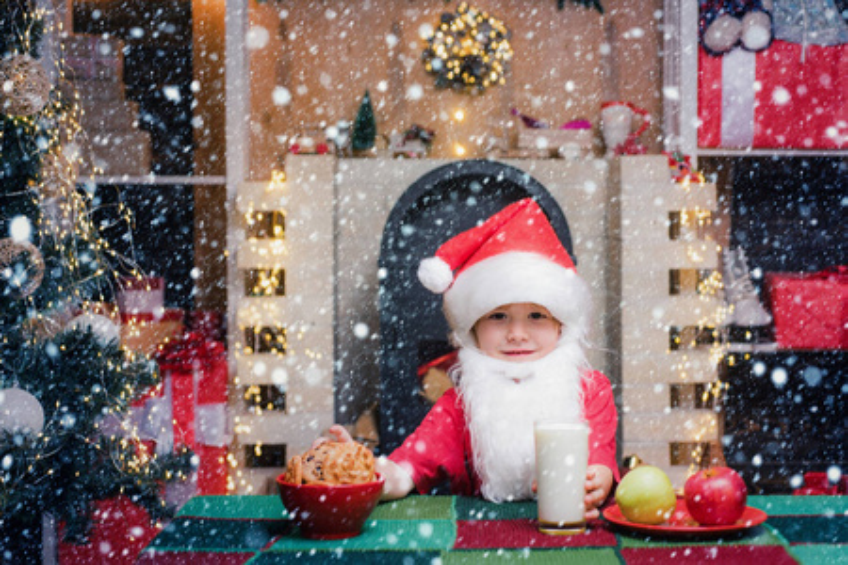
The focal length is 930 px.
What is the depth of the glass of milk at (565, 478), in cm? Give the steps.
Opposite edges: (561, 423), (561, 534)
Real size ≈ 13.4 cm
Size in the image = 534 − 423 = 111 px
Distance = focal length × real size / size in the image = 930 × 13.4 / 111 = 112.3 cm
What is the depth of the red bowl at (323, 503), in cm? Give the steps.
Opposite edges: (277, 486), (383, 490)
Real size ≈ 12.1 cm
Size in the image = √((383 − 277)² + (490 − 486)²) = 106 px
Distance = focal length × real size / size in the image = 930 × 12.1 / 106 = 106.2 cm
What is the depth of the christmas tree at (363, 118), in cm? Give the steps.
Opposite edges: (368, 90), (356, 154)
Real size ≈ 20.0 cm
Size in the image = √((368 − 356)² + (154 − 90)²) = 65 px
Distance = focal length × real size / size in the image = 930 × 20.0 / 65 = 286.2 cm
